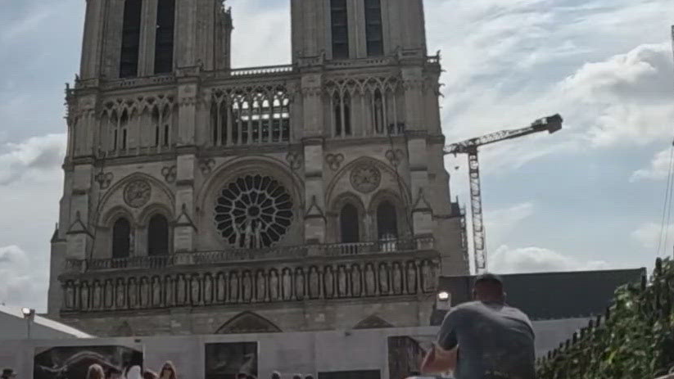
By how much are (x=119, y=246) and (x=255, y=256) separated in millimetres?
7564

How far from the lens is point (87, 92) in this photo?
150 feet

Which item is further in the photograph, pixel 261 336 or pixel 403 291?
pixel 403 291

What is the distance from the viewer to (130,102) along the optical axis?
4575 cm

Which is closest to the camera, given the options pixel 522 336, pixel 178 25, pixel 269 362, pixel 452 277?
pixel 522 336

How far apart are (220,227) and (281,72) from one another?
29.1 ft

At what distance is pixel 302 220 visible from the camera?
1676 inches

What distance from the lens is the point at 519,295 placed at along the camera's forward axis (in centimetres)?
3954

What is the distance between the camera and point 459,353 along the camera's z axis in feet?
18.7

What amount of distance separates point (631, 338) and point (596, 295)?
37.3m

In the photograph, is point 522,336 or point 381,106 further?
point 381,106

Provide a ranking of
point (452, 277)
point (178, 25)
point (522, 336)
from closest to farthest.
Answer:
point (522, 336) < point (452, 277) < point (178, 25)

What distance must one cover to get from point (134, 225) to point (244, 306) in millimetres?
7369

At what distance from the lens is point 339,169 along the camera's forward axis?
43.1 meters

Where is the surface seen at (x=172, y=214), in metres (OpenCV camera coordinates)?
(-8.22, 1.26, 43.24)

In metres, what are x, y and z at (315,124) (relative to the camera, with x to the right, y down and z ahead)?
(-1.07, -3.19, 43.61)

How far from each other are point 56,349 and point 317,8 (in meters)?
30.6

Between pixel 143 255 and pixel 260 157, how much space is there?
25.0 ft

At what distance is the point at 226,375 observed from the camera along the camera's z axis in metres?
18.9

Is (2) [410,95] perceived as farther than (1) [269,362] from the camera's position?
Yes

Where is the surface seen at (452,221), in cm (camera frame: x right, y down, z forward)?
(566, 161, 4273)

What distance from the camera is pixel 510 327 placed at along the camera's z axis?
5.53 meters

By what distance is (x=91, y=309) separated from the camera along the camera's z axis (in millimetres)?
41659
